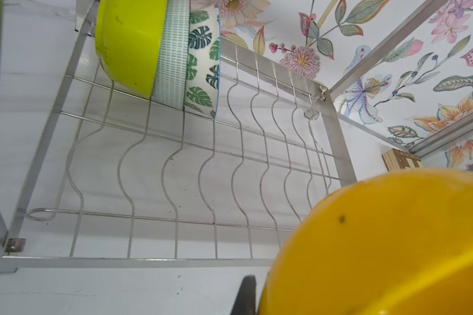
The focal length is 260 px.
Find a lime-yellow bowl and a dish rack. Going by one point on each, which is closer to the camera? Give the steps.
Lime-yellow bowl: pixel (131, 16), depth ≈ 22.2 cm
Dish rack: pixel (126, 220), depth ≈ 25.5 cm
Compare the depths: 22.2 < 25.5
Closer: lime-yellow bowl
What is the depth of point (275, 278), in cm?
6.9
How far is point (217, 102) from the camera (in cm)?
27.0
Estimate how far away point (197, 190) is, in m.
0.312
